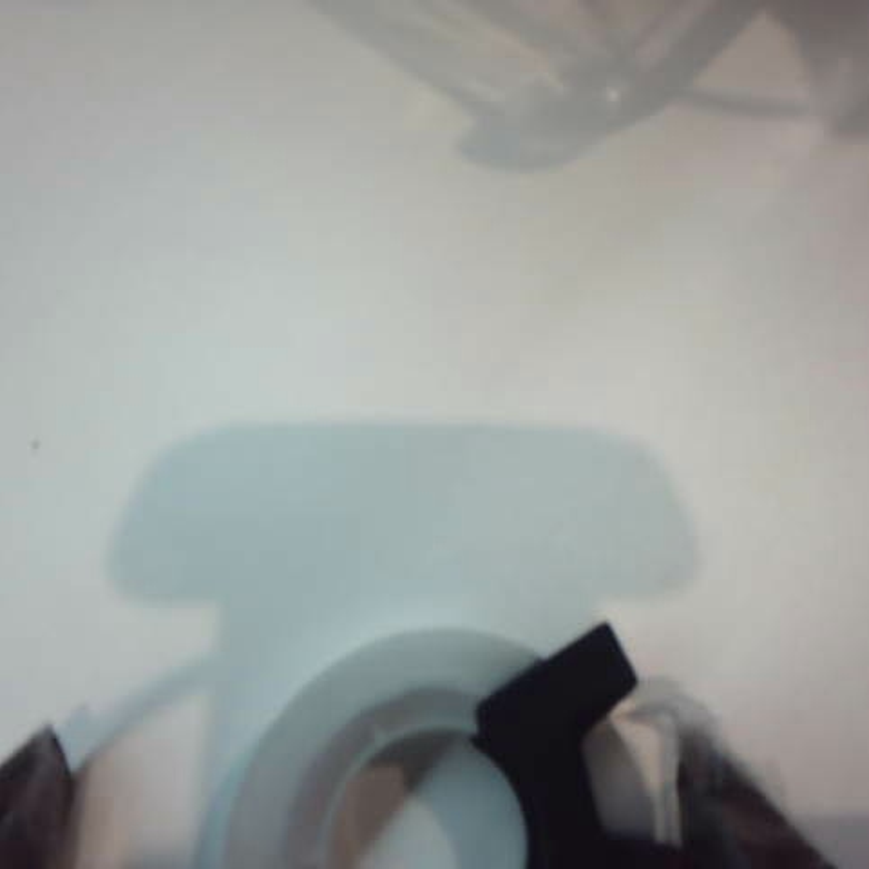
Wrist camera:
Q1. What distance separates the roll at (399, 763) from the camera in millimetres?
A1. approx. 107 mm

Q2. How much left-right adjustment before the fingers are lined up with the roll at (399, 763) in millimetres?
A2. right: 3 mm

